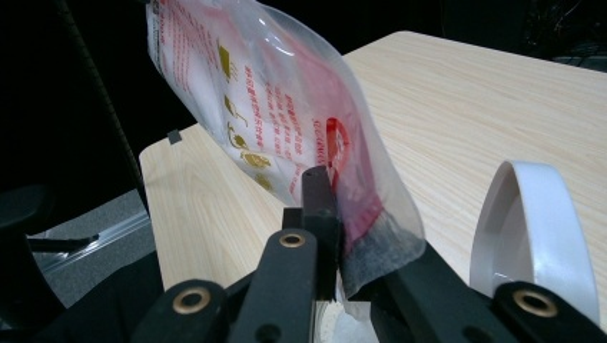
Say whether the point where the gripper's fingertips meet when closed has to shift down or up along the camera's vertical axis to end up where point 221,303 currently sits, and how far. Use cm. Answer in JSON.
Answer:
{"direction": "down", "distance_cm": 1.7}

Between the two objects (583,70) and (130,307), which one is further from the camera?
(583,70)

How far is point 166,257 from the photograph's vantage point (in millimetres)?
343

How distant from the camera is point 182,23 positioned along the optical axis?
15.5cm

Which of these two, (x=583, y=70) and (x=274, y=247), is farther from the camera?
(x=583, y=70)

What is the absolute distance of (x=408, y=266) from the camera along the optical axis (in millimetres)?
63

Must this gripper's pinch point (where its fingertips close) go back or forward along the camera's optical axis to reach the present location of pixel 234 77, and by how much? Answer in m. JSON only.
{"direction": "forward", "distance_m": 0.030}

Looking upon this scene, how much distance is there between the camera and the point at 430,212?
30.8 cm

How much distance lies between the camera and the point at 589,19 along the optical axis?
1479 mm

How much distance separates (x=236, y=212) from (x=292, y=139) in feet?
0.841

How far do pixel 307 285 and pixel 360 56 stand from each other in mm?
629

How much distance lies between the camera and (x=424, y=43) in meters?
0.597

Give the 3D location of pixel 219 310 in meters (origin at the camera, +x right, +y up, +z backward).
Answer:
(-0.014, -0.024, -0.054)

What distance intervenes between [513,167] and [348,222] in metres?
0.062

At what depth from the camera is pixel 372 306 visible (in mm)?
73

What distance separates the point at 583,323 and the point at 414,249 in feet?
0.092

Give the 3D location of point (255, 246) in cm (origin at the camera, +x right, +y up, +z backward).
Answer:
(-5.0, -7.9, -32.5)

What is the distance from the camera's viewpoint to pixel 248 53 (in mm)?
125

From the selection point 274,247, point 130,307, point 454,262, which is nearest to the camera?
point 274,247

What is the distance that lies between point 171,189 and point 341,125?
1.306 ft

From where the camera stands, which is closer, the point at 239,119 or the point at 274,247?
the point at 274,247

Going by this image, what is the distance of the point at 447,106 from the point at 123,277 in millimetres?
507

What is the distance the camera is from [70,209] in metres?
1.295

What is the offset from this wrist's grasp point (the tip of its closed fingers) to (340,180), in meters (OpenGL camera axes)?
(0.002, 0.004, 0.022)

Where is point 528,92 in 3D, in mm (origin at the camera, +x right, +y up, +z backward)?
(302, 106, -413)

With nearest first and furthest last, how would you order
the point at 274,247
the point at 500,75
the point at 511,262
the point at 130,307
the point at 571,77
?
the point at 274,247, the point at 511,262, the point at 130,307, the point at 571,77, the point at 500,75

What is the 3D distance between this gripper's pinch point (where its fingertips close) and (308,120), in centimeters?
2.6
